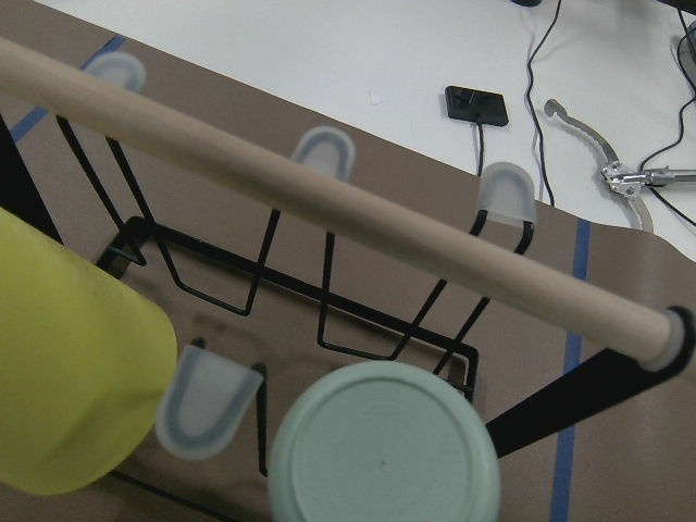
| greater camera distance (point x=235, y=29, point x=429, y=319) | point x=235, y=29 |
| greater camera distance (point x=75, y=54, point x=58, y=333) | point x=75, y=54 |
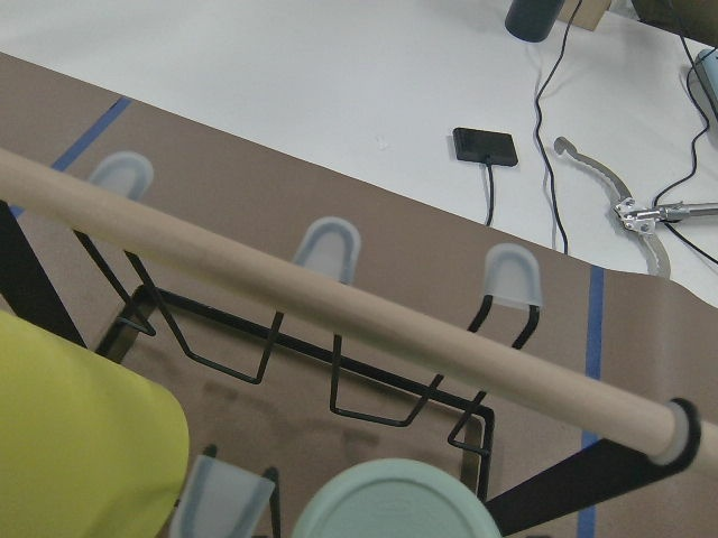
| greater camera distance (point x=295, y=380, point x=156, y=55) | point x=156, y=55 |
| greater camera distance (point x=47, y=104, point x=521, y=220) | point x=521, y=220 |
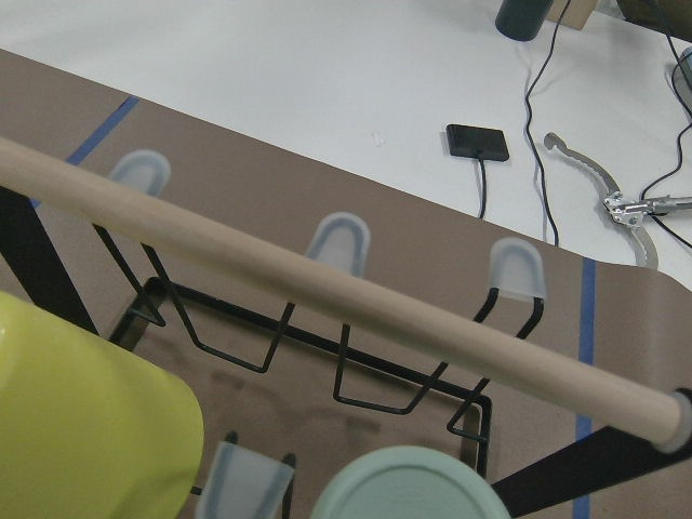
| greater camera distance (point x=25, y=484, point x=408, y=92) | point x=408, y=92 |
